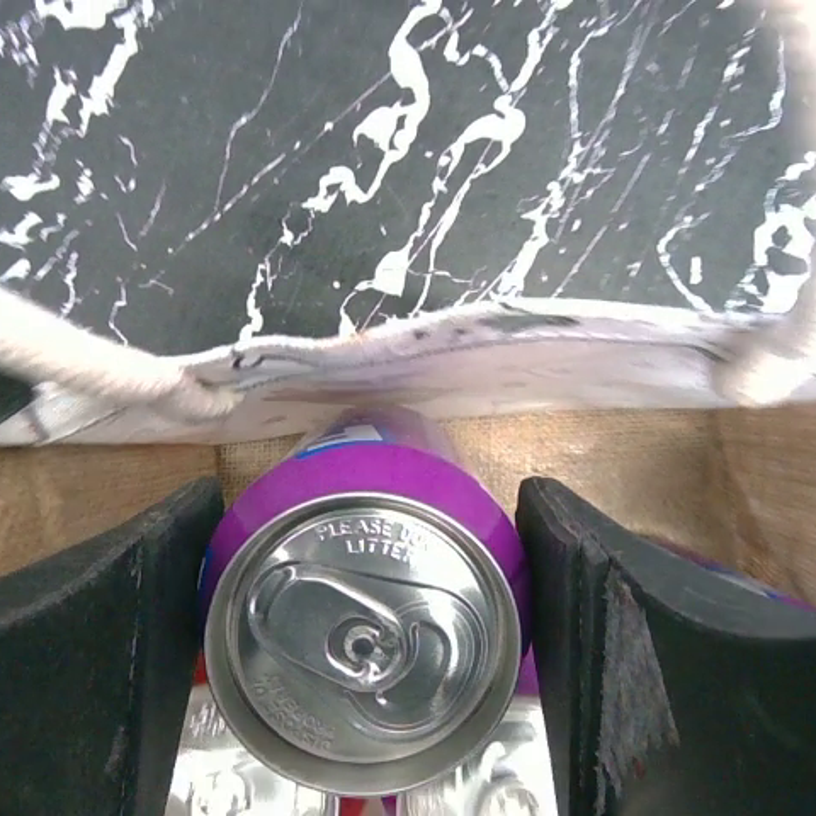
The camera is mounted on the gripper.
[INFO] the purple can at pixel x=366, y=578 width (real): 60 millimeters
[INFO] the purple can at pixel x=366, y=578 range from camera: 110 millimeters
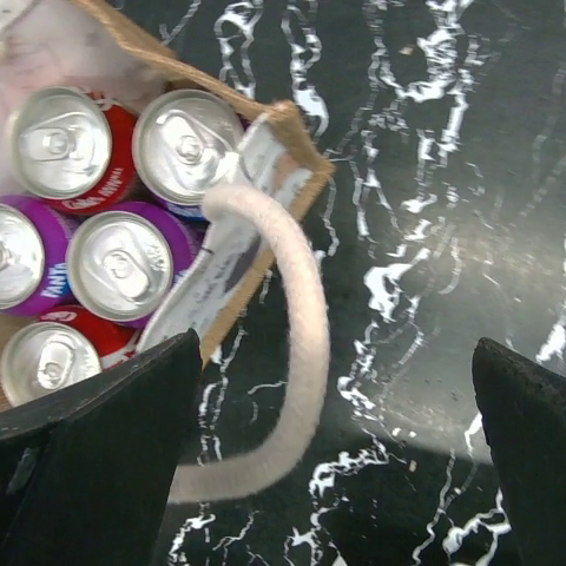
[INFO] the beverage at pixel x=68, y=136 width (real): 59 millimeters
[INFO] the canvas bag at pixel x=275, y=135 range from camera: 197 millimeters
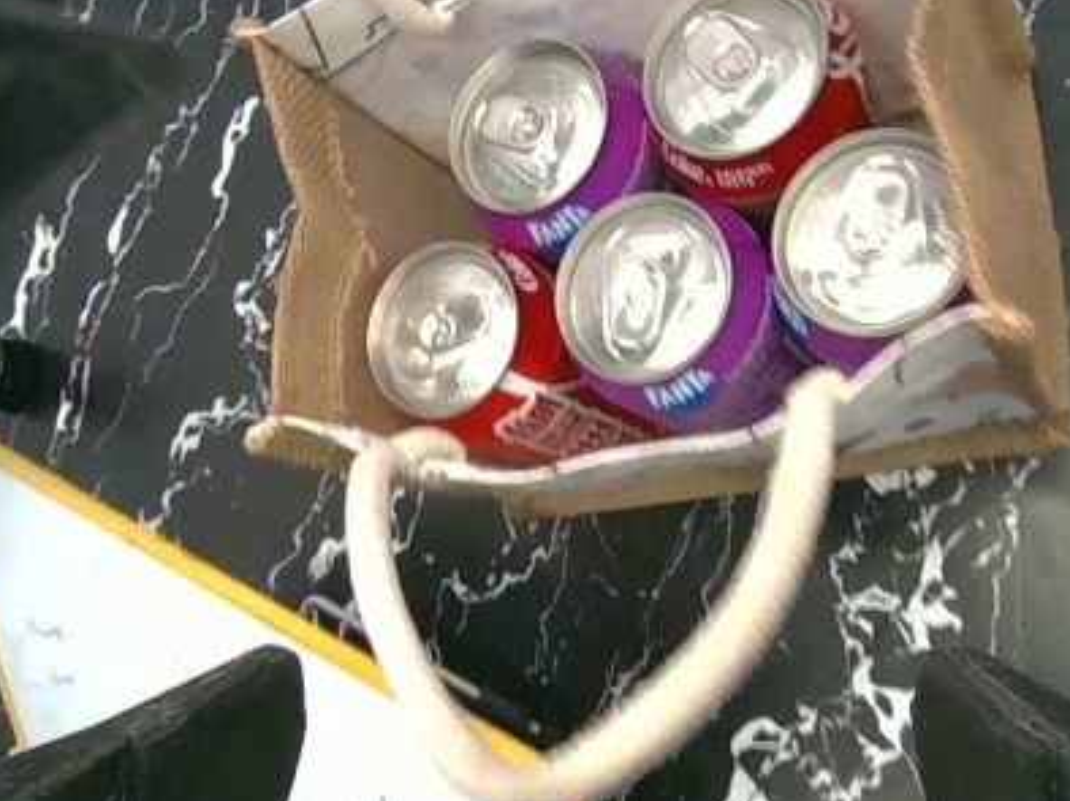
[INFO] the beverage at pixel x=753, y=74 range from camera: 290 millimeters
